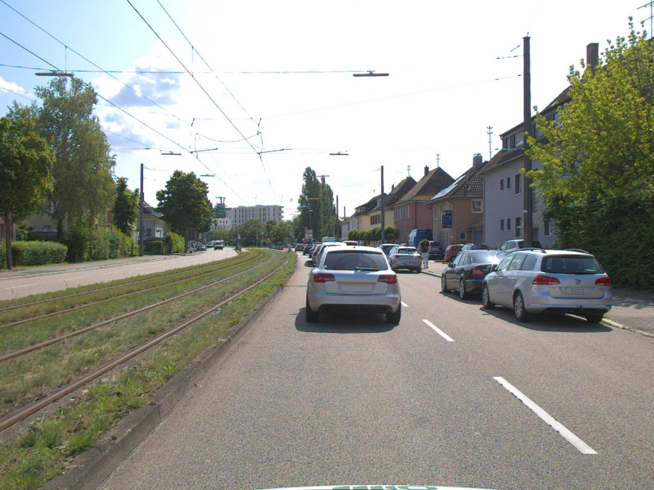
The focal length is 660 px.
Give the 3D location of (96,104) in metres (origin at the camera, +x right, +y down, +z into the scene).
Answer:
(-20.29, -11.81, 58.84)

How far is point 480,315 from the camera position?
14660 mm

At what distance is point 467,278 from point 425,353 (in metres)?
9.81

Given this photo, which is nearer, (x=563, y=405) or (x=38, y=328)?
(x=563, y=405)

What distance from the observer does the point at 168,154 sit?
5586cm

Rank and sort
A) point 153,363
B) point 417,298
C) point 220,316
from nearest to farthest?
point 153,363, point 220,316, point 417,298

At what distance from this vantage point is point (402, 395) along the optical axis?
660 cm

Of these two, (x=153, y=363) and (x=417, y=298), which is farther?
(x=417, y=298)

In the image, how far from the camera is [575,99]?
75.0ft

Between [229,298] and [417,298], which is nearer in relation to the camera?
[229,298]

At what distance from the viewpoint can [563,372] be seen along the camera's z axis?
7.97 metres

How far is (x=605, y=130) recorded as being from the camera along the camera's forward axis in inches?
845

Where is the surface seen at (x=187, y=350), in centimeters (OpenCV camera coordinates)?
(-175, 126, 836)

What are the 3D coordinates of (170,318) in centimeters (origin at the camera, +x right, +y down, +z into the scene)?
(-283, 127, 1204)

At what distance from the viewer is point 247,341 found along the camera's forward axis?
10.2 meters

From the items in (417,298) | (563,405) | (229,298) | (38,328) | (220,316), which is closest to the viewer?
(563,405)

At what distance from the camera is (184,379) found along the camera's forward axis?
6680 millimetres

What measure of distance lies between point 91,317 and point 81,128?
48.9m

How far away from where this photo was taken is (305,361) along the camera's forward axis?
331 inches

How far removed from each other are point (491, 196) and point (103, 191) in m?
32.9

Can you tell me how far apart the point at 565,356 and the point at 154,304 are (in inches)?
366

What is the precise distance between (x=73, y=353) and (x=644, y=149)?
75.0 ft

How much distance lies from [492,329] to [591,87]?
12.7 m
